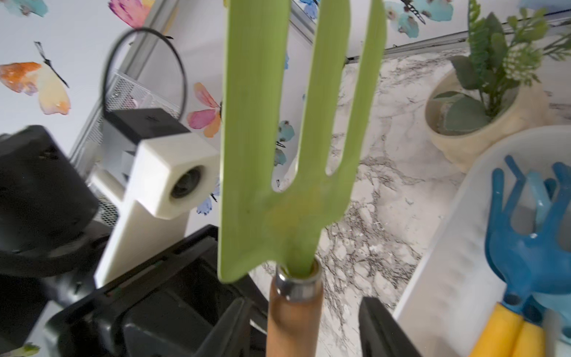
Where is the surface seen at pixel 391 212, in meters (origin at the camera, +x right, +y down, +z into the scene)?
(0.150, 0.044, 0.340)

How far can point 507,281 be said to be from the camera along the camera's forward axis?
18.9 centimetres

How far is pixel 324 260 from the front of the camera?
406 millimetres

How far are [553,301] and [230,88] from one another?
0.256 m

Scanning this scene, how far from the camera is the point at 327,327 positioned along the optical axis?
0.351 metres

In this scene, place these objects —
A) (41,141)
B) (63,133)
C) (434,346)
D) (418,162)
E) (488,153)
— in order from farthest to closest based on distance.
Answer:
(63,133), (418,162), (434,346), (488,153), (41,141)

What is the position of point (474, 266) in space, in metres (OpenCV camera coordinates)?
(0.190, 0.082, 0.238)

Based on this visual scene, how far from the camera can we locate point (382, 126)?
1.386 feet

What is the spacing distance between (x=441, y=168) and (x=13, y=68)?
0.711 meters

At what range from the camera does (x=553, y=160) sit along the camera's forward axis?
18.3cm

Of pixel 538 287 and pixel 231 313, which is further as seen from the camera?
pixel 538 287

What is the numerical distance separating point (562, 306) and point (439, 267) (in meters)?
0.078

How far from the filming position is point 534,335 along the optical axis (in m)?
0.172

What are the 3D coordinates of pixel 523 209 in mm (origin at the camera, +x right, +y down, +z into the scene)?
(214, 26, 209)

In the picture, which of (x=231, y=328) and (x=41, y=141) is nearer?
(x=231, y=328)

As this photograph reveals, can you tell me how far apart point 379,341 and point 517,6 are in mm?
441

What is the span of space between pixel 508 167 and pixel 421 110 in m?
0.185

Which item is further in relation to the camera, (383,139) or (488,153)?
(383,139)

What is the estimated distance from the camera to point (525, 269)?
18.2 centimetres

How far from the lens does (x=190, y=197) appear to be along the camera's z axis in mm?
101

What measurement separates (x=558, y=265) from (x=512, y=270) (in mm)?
28

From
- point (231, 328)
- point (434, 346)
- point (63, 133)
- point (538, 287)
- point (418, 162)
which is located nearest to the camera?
point (231, 328)

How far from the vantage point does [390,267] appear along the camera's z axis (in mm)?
310
